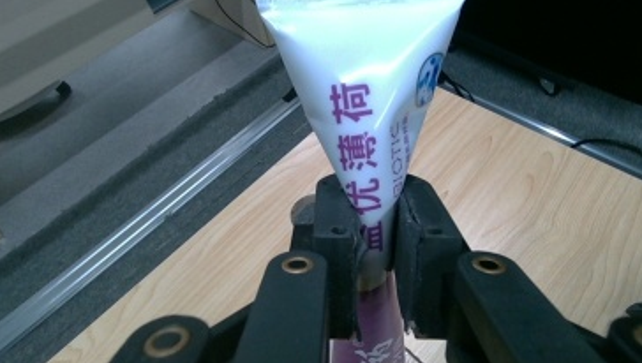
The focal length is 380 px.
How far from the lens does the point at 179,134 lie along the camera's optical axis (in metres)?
1.377

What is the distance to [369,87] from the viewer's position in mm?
76

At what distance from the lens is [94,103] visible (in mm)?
1539

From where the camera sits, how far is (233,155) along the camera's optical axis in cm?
127.5

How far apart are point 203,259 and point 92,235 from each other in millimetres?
958

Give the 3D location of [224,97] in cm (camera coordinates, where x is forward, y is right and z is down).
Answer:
(146.3, -36.3, -31.7)

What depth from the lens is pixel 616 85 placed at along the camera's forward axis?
1083 mm

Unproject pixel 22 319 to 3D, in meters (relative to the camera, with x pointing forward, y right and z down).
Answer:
(1.037, -0.798, 0.370)

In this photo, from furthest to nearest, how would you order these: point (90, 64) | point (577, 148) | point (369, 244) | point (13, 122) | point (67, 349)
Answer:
1. point (90, 64)
2. point (13, 122)
3. point (577, 148)
4. point (67, 349)
5. point (369, 244)

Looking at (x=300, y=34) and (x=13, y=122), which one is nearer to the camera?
(x=300, y=34)

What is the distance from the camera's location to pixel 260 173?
1.250 m

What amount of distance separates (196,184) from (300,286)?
122.2 centimetres

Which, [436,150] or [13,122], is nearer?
[436,150]

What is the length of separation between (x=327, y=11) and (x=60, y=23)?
1.267 meters

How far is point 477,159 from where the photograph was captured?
1.429 feet

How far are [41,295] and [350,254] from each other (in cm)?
128.9

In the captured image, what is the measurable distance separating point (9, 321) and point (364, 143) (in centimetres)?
132.8

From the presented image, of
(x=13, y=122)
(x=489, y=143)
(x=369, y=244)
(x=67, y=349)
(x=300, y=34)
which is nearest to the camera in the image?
(x=300, y=34)

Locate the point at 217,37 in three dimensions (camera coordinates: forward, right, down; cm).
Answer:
(170.1, -45.3, -63.4)

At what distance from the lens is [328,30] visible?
72 mm

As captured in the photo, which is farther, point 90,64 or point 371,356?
point 90,64

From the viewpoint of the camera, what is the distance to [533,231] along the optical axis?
0.376m

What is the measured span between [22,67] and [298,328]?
1.311 meters
